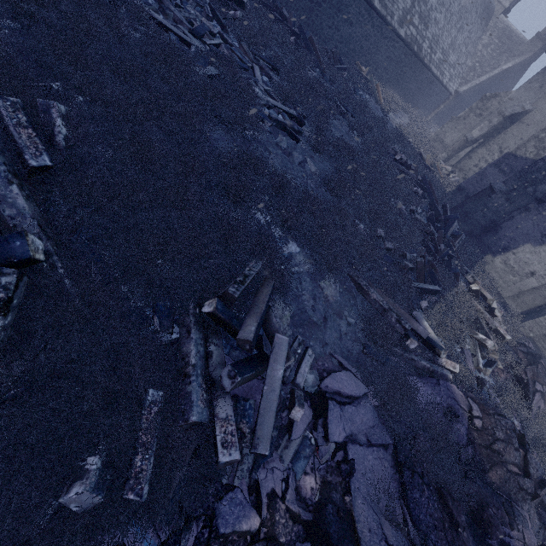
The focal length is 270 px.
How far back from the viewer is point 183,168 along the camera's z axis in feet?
13.3

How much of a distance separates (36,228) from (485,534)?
674 cm

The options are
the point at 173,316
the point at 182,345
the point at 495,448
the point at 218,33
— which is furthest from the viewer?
the point at 218,33

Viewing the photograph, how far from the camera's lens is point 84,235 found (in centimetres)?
304

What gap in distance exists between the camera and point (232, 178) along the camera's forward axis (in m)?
4.65

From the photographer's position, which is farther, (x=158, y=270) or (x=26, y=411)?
(x=158, y=270)

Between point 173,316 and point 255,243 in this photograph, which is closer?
point 173,316

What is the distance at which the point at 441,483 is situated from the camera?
4035 mm

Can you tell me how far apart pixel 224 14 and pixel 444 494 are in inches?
500

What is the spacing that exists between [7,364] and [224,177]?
142 inches

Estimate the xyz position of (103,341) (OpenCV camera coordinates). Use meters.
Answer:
(-1.49, 0.60, 2.40)

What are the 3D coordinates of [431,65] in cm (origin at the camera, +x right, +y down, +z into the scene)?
(1174, -1541, 2025)

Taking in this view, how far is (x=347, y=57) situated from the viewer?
16469 millimetres

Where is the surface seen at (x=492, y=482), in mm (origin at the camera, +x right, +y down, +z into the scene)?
(3687, 3515, 4582)

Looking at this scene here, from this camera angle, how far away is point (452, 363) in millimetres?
5492

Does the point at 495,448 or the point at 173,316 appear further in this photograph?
the point at 495,448

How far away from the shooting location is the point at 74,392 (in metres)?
2.15

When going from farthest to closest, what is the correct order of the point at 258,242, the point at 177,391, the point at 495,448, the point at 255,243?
1. the point at 495,448
2. the point at 258,242
3. the point at 255,243
4. the point at 177,391

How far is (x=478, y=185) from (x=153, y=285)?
16.7m

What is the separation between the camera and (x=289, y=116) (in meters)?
7.83

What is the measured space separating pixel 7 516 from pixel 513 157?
1847 cm

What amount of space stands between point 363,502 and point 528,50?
39.0 m

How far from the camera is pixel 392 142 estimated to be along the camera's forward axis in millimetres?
13617
